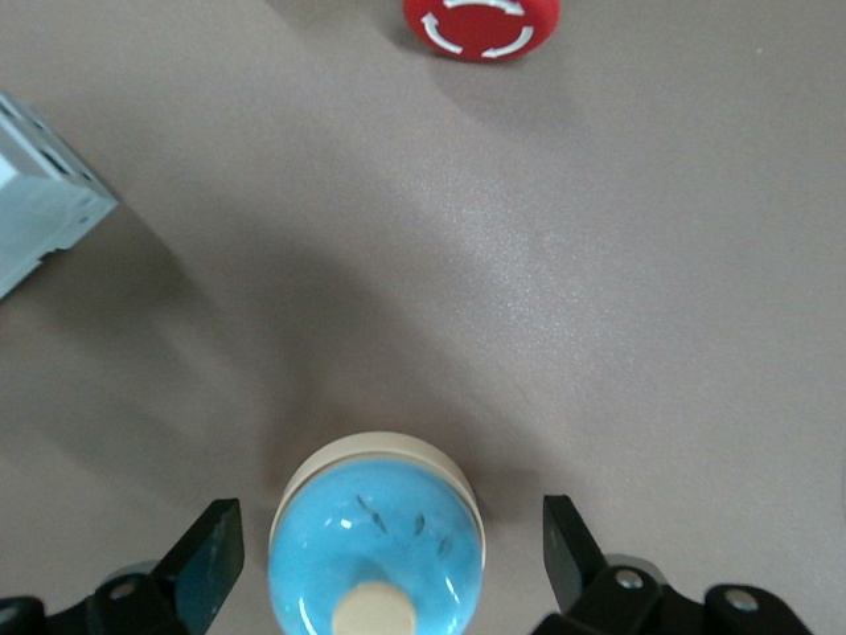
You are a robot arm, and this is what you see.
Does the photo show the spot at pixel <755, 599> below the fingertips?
Yes.
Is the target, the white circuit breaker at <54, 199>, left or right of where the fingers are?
Hmm, left.
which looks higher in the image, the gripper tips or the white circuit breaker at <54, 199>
In the image, the white circuit breaker at <54, 199> appears higher than the gripper tips.
